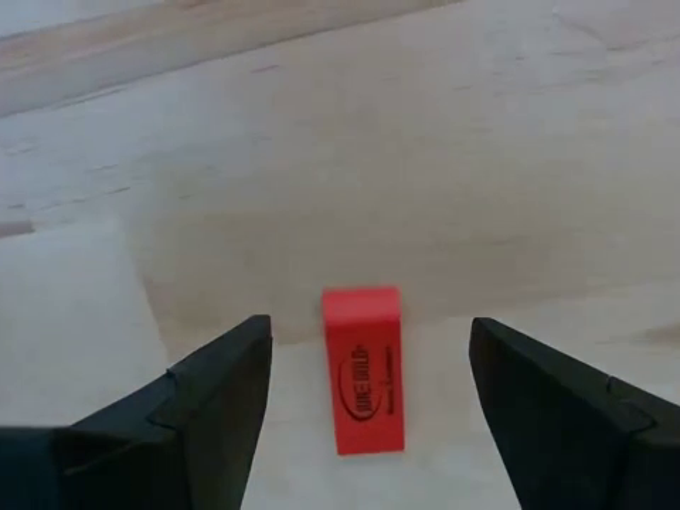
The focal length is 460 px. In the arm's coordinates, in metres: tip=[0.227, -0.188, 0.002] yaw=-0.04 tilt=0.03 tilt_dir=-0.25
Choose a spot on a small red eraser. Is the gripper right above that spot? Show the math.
Small red eraser: pixel (363, 371)
Where the gripper would land: (373, 309)
Error right in the image ≈ -0.003 m
Error up in the image ≈ -0.020 m
Image right, in the arm's axes = (cos(yaw), sin(yaw)) = (cos(-0.04), sin(-0.04)) = (0.999, -0.040)
Image up, in the arm's axes = (-sin(yaw), cos(yaw)) = (0.040, 0.999)
Move = error right × image right + error up × image up = -0.003 × (0.999, -0.040) + (-0.020) × (0.040, 0.999) = (-0.004, -0.020) m
Goal = tip + move = (0.227, -0.188) + (-0.004, -0.020) = (0.223, -0.208) m
Length of the move = √((-0.004)² + (-0.020)²) = 0.02040 m
Lined up (within 0.02 m)? 0.02040 ≥ 0.02, so no
